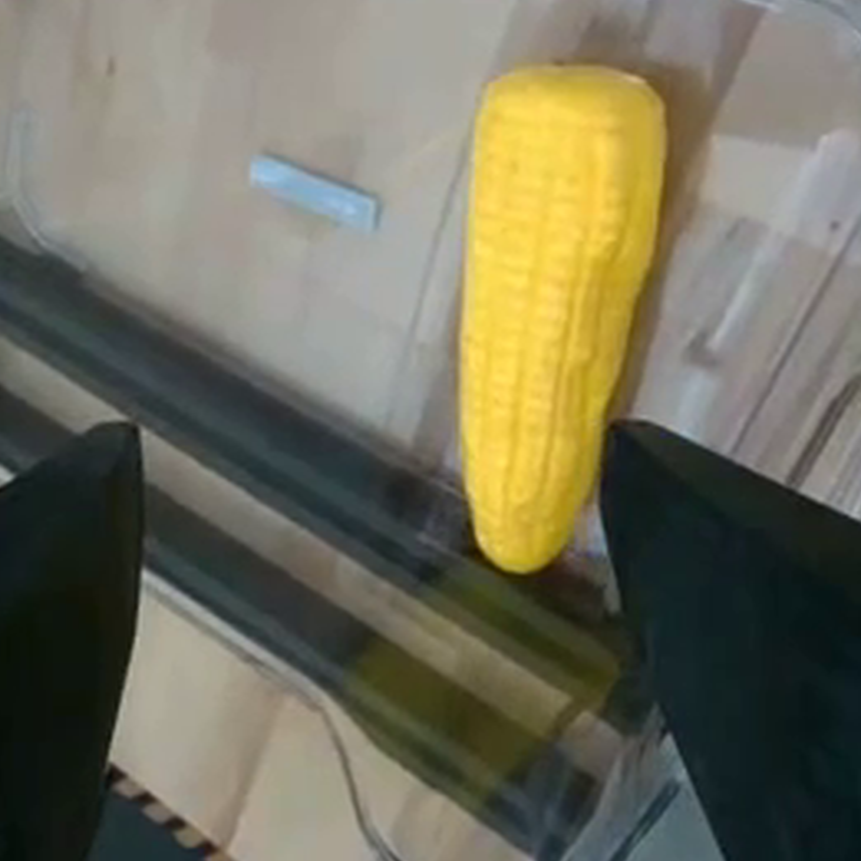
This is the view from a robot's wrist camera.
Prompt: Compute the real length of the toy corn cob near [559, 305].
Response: 12.1 cm.

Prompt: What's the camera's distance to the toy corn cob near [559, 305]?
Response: 23.3 cm.

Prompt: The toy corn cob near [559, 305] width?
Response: 3.9 cm.

